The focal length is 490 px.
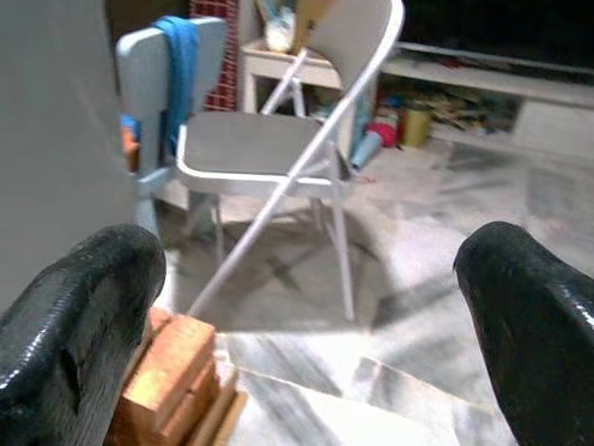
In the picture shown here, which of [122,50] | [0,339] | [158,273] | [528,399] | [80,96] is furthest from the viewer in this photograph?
[122,50]

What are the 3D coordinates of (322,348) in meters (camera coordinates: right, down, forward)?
(0.058, 0.287, 1.108)

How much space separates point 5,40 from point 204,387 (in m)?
0.672

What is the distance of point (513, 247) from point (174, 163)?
46.17 inches

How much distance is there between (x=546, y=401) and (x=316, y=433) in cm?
93.9

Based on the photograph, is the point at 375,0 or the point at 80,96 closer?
the point at 80,96

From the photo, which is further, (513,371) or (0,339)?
(513,371)

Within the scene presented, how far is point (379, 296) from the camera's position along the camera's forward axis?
1279 mm

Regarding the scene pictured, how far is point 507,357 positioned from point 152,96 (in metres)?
1.078

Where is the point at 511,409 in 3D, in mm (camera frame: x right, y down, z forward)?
(36, 32, 84)

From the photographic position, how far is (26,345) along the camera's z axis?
0.058m

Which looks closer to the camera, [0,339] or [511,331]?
[0,339]

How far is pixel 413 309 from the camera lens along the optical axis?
1250mm

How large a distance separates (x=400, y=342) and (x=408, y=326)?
0.207ft

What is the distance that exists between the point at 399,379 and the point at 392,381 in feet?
0.063

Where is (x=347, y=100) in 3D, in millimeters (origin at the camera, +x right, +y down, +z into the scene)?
(92, -224, 889)

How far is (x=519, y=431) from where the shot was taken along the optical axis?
3.20 inches

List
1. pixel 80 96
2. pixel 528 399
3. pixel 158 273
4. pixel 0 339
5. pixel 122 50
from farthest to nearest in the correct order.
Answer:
pixel 122 50 > pixel 80 96 > pixel 158 273 > pixel 528 399 > pixel 0 339

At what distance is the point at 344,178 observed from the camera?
1.012 meters

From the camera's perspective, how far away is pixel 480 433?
976mm

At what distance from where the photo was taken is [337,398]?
1002 mm

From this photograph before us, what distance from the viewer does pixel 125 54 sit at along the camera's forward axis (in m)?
0.936

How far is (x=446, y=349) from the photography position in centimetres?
114.9
